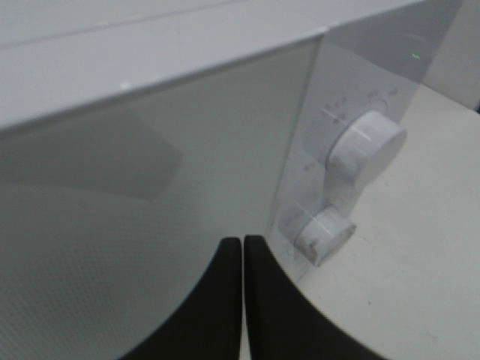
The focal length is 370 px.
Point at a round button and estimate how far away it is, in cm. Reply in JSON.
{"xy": [361, 154], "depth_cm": 16.8}
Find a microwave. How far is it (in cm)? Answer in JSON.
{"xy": [169, 127], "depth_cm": 9.5}
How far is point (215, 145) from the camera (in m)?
0.11
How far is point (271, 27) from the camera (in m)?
0.12
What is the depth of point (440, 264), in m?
0.36
